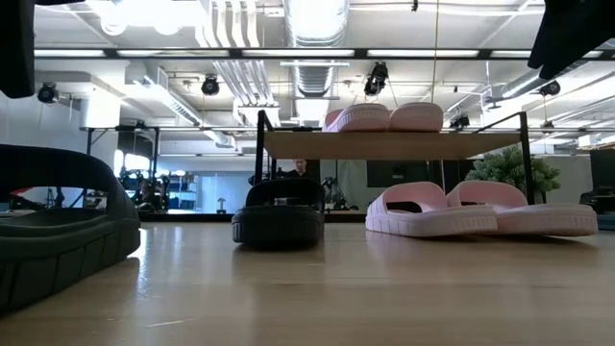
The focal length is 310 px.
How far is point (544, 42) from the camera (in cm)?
32.4
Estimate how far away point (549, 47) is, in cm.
32.1
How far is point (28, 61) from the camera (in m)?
0.17
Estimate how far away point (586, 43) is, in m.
0.34
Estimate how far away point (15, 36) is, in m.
0.16
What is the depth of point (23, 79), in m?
0.17
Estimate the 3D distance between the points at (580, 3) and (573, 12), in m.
0.009
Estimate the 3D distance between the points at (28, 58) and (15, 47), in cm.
0.6
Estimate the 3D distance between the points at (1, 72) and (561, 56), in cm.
49.0
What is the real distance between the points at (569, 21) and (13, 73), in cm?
44.1
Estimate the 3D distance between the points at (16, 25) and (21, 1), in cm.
1.4
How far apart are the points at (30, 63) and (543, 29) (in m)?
0.43
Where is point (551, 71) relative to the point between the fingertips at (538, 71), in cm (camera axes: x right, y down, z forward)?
1.9, -0.2, 0.7
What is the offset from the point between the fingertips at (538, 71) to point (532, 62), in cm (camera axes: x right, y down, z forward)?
-1.8, -0.4, -1.6
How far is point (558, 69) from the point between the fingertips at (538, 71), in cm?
2.6
